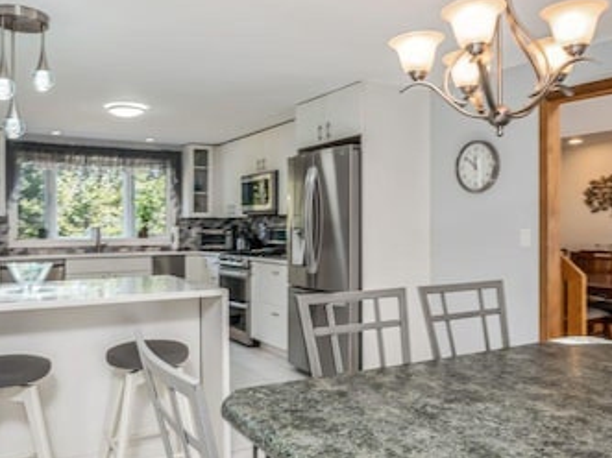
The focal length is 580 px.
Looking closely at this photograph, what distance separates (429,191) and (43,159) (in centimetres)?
418

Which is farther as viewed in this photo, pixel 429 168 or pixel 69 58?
pixel 429 168

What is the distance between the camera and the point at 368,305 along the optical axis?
13.4 ft

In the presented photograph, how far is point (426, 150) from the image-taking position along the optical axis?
14.2ft

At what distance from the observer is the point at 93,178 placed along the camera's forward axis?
6555 millimetres

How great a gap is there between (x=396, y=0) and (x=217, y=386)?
6.58 ft

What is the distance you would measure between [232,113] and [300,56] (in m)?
1.71

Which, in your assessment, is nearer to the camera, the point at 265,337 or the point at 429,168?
the point at 429,168

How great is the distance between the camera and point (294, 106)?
485cm

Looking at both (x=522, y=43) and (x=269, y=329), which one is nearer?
(x=522, y=43)

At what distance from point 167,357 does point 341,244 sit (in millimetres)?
1937

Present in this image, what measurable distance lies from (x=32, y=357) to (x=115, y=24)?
5.49ft

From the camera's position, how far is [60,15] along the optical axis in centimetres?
279

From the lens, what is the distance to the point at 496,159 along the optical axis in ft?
12.3

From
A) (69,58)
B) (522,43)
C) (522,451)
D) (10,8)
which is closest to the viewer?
(522,451)

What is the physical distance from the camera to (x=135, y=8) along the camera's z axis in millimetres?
2727

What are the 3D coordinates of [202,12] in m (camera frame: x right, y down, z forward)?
(-0.49, -1.02, 2.78)

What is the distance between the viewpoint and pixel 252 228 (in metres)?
6.64

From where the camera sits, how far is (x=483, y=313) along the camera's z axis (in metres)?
2.18

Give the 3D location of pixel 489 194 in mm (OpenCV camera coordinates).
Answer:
(1193, -215, 3808)

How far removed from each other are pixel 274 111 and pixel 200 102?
2.32 ft

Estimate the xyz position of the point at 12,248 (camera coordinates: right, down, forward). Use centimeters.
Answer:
(-312, 21, 603)

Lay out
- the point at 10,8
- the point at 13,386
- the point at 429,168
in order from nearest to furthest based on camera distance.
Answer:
the point at 13,386 → the point at 10,8 → the point at 429,168
